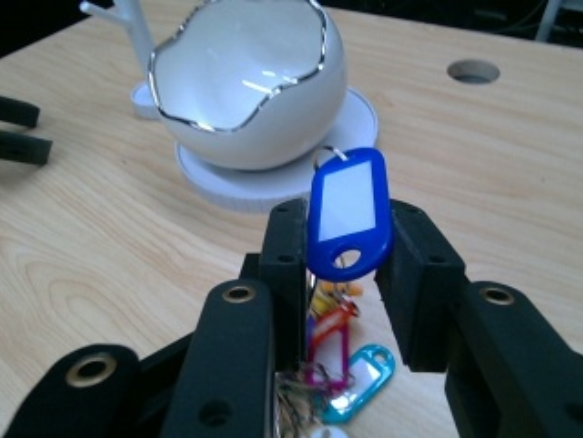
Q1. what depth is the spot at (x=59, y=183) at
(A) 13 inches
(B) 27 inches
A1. A

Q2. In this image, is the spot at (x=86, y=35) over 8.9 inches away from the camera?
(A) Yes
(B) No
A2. A

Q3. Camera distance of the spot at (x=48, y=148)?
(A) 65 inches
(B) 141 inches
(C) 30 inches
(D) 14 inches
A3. D

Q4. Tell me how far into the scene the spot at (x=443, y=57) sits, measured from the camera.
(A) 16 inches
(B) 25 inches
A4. A

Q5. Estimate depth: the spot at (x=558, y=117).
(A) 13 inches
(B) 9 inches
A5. A

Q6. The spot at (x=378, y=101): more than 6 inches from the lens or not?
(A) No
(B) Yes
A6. B

